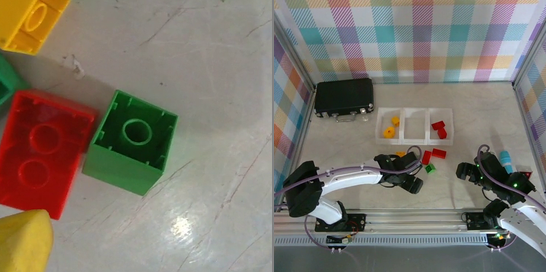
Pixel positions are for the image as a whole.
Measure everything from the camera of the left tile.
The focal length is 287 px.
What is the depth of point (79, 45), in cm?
13.4
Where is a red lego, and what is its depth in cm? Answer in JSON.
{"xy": [38, 152], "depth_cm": 11.7}
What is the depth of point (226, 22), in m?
0.141
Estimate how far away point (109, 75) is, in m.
0.138
